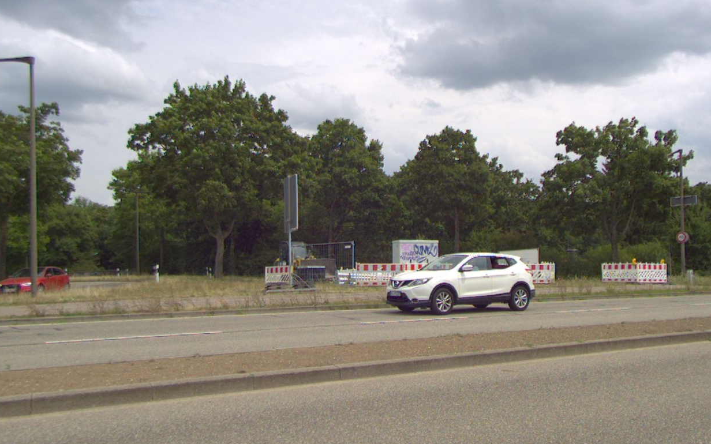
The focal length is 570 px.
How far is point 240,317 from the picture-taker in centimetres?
1254

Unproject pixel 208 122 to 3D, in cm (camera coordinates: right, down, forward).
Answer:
(-979, -636, 3798)

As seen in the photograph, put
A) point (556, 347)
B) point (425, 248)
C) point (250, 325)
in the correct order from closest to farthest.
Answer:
point (556, 347), point (250, 325), point (425, 248)

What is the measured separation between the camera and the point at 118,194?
215 ft

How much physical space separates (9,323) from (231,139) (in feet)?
91.2

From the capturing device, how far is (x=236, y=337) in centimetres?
914

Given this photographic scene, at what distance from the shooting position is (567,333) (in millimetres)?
8560

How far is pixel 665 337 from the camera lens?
359 inches

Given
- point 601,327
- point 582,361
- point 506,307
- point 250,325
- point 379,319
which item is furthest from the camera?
point 506,307

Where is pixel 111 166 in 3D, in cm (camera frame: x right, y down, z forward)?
(-2845, -618, 6599)

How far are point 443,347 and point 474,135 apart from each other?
41.2 meters

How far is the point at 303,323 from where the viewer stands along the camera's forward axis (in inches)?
445

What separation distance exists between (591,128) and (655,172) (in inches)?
216

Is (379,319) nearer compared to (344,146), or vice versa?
(379,319)

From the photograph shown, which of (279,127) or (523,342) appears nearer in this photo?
(523,342)

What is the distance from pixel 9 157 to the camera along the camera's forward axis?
2850 cm

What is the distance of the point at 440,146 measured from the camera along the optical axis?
147 ft

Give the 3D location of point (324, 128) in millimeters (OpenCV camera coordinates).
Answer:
(-2771, -7725, 49529)

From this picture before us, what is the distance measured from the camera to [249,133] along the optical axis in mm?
40332

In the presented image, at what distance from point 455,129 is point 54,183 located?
29.4 m

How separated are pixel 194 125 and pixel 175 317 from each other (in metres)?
27.5

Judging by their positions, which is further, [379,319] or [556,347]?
[379,319]

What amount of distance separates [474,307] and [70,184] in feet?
151
